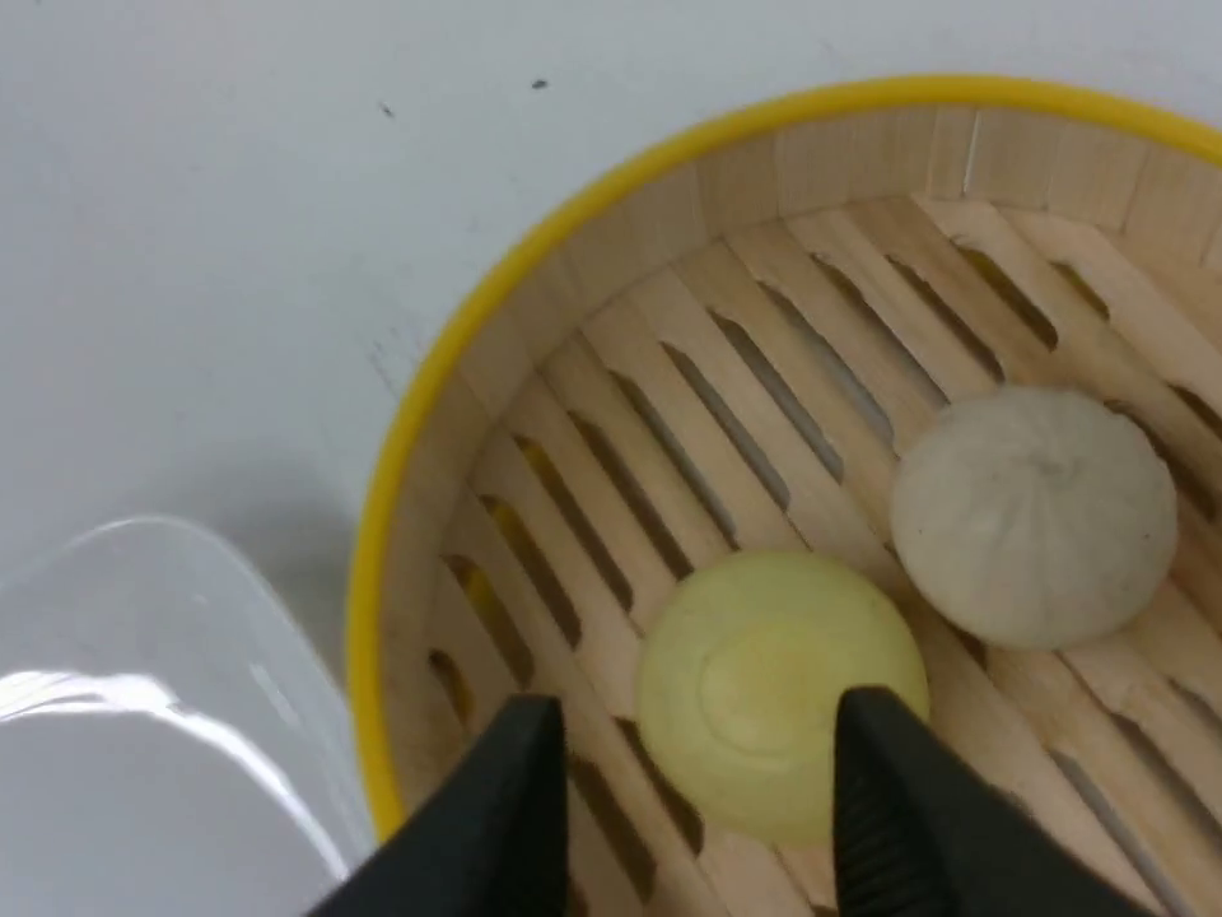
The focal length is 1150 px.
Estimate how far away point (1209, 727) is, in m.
0.21
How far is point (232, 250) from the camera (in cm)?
30.6
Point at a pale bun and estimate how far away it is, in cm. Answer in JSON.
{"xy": [1031, 510], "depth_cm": 20.9}
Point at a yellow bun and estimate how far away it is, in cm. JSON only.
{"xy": [764, 676], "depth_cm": 20.6}
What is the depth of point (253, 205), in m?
0.31
